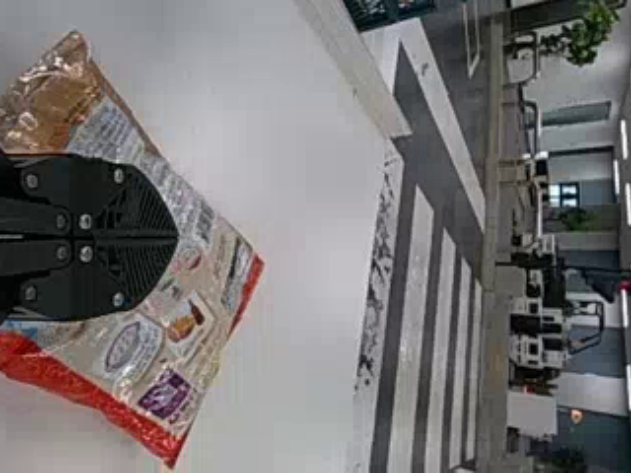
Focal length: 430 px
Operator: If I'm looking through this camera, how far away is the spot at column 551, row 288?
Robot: 8899 mm from the camera.
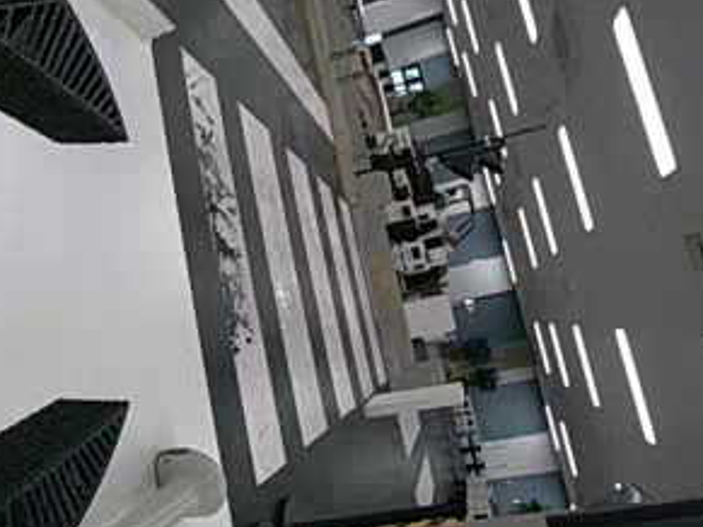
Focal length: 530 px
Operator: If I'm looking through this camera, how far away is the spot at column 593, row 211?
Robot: 5951 mm from the camera.
